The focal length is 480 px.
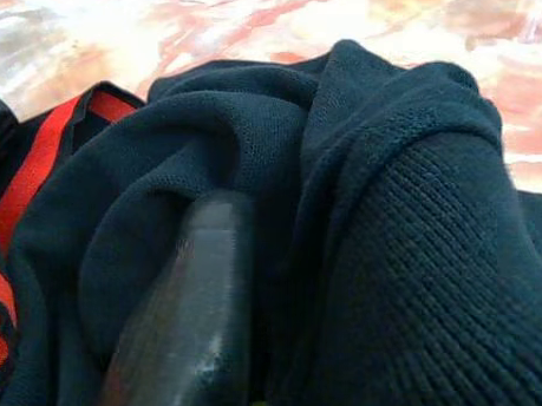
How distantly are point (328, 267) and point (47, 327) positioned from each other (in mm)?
73

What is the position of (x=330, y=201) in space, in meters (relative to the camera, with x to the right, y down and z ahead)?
(0.009, 0.000, 0.077)

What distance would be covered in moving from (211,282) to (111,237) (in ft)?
0.149

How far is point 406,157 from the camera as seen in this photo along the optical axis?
0.223ft

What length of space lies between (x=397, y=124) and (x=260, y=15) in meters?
0.316

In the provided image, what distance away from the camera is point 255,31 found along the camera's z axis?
336mm

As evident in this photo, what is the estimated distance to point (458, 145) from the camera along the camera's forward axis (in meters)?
0.070

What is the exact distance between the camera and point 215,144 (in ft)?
0.364

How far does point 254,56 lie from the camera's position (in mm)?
309

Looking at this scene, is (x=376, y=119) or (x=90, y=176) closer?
(x=376, y=119)

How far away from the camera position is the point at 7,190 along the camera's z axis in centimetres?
15.3

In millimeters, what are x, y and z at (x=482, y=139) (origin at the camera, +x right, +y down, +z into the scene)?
(33, -10, 73)

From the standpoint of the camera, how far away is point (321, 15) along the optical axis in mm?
352

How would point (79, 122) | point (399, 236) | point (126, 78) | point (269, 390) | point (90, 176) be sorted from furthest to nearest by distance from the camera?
point (126, 78), point (79, 122), point (90, 176), point (269, 390), point (399, 236)

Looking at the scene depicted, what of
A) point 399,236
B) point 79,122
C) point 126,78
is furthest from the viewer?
point 126,78

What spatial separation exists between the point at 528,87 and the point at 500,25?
8.7cm

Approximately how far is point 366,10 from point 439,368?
343 mm

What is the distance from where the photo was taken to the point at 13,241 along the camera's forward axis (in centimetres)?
12.0

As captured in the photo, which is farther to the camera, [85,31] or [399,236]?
[85,31]

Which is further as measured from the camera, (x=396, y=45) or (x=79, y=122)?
(x=396, y=45)

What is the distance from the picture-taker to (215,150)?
0.361ft

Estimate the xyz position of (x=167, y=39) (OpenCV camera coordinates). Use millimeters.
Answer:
(-74, -116, 334)

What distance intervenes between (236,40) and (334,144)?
0.270 metres
